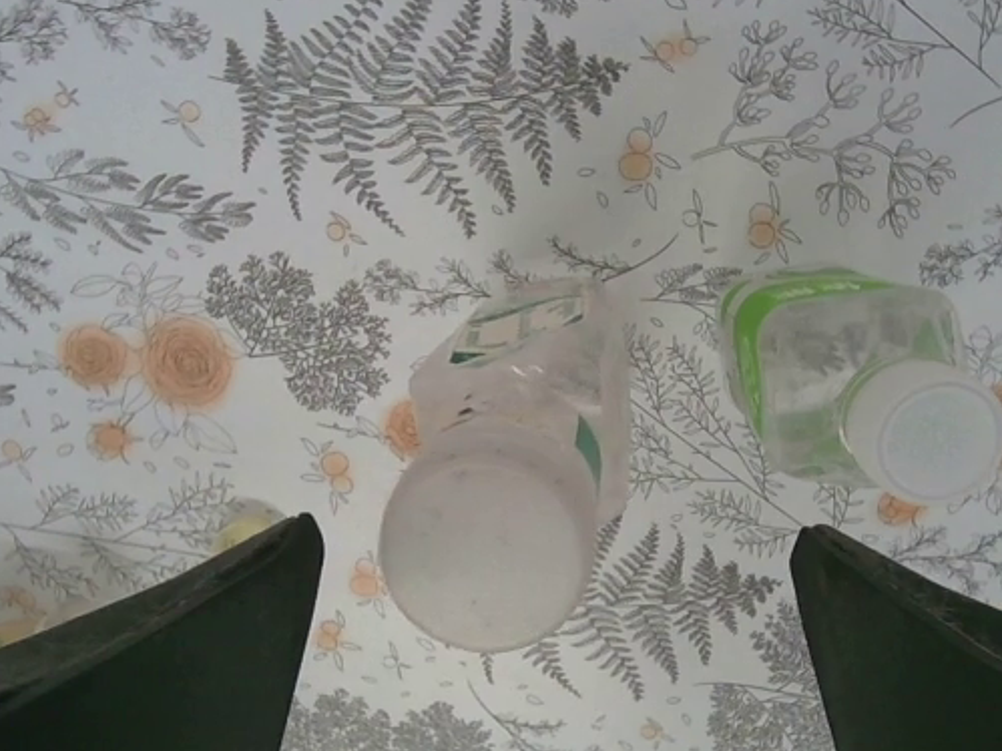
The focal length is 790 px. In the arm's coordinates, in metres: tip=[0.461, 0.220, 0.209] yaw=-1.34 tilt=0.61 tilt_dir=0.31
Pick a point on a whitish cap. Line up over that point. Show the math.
Whitish cap: pixel (490, 547)
Where the gripper would land: (554, 536)
Error right in the image ≈ -0.011 m
Error up in the image ≈ 0.002 m
Image right, in the arm's axes = (cos(yaw), sin(yaw)) = (cos(-1.34), sin(-1.34)) = (0.229, -0.973)
Image up, in the arm's axes = (-sin(yaw), cos(yaw)) = (0.973, 0.229)
Move = error right × image right + error up × image up = -0.011 × (0.229, -0.973) + 0.002 × (0.973, 0.229) = (-0.001, 0.011) m
New position = tip + move = (0.461, 0.220) + (-0.001, 0.011) = (0.460, 0.231) m
Distance to move = √((-0.001)² + 0.011²) = 0.011 m
Lined up before moving (within 0.02 m)? 0.011 < 0.02, so yes
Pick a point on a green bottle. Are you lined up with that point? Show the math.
Green bottle: pixel (802, 358)
Where the gripper would land: (554, 536)
Error right in the image ≈ 0.063 m
Error up in the image ≈ 0.021 m
Image right, in the arm's axes = (cos(yaw), sin(yaw)) = (cos(-1.34), sin(-1.34)) = (0.229, -0.973)
Image up, in the arm's axes = (-sin(yaw), cos(yaw)) = (0.973, 0.229)
Move = error right × image right + error up × image up = 0.063 × (0.229, -0.973) + 0.021 × (0.973, 0.229) = (0.035, -0.056) m
New position = tip + move = (0.461, 0.220) + (0.035, -0.056) = (0.496, 0.164) m
Distance to move = √(0.035² + (-0.056)²) = 0.066 m
Lined up (within 0.02 m)? 0.066 ≥ 0.02, so no
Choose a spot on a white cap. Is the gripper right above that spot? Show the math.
White cap: pixel (932, 436)
Where the gripper would land: (554, 536)
Error right in the image ≈ 0.082 m
Error up in the image ≈ 0.012 m
Image right, in the arm's axes = (cos(yaw), sin(yaw)) = (cos(-1.34), sin(-1.34)) = (0.229, -0.973)
Image up, in the arm's axes = (-sin(yaw), cos(yaw)) = (0.973, 0.229)
Move = error right × image right + error up × image up = 0.082 × (0.229, -0.973) + 0.012 × (0.973, 0.229) = (0.030, -0.077) m
New position = tip + move = (0.461, 0.220) + (0.030, -0.077) = (0.491, 0.143) m
Distance to move = √(0.030² + (-0.077)²) = 0.083 m
Lined up (within 0.02 m)? 0.083 ≥ 0.02, so no
